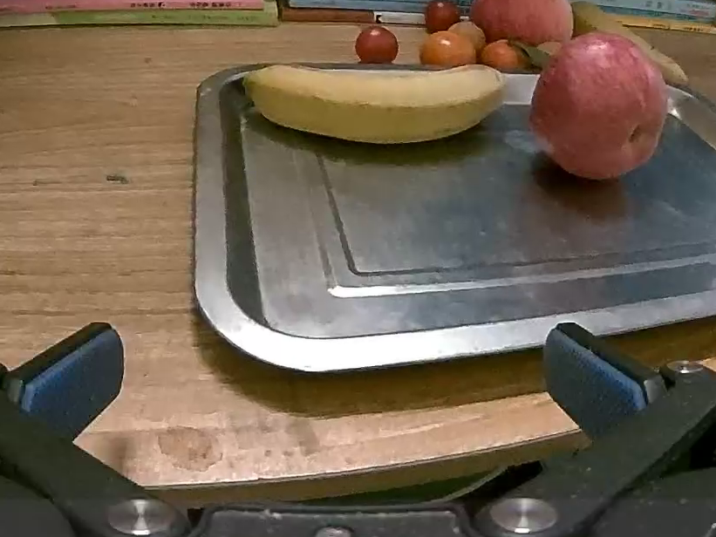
With a barrier placed midway between the red apple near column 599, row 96 and the banana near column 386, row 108, which side of it in the image, left or right, would the arm reach to grab the banana? -> Left
If my eyes are on the red apple and I'm where the camera is, should I glance left or right to spot the banana? -> Left
